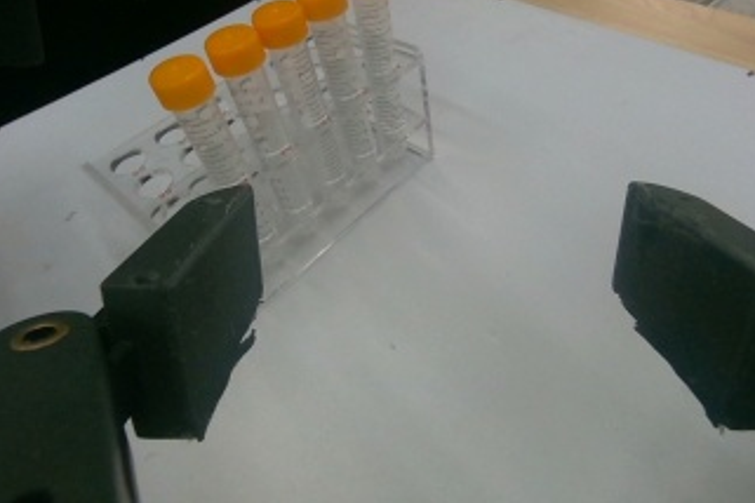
depth of the orange cap at (x=182, y=85) (inches): 7
